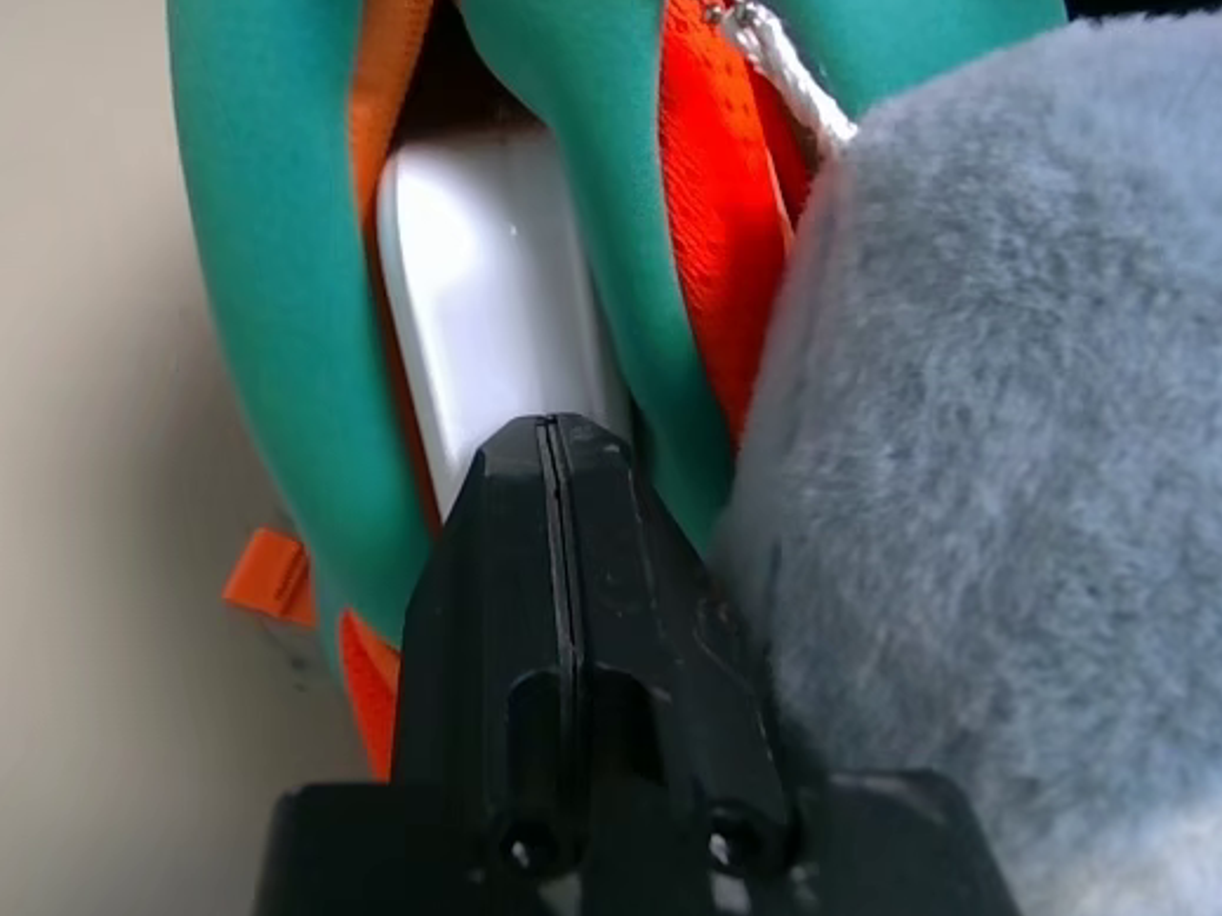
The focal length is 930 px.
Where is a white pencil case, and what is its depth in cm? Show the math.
Location: (481, 295)
Edges: (398, 334), (591, 287)
Span in pixels = sqrt((591 - 398)^2 + (334 - 287)^2) = 199 px
Actual span ≈ 2.3 cm
Distance = focal length * actual span / span in pixels = 930 * 2.3 / 199 = 10.7 cm
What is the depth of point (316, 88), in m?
0.11
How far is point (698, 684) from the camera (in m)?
0.07
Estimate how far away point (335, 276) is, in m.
0.11
